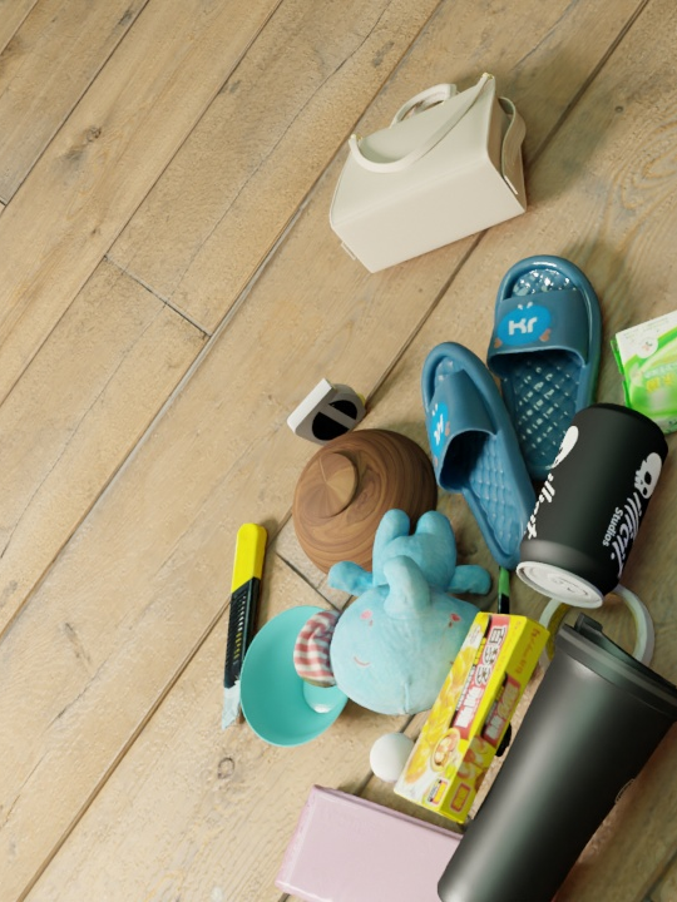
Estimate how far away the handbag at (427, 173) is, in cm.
113.2
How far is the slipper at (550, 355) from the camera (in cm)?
99.2
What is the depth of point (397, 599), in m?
0.880
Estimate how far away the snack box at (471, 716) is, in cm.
85.1
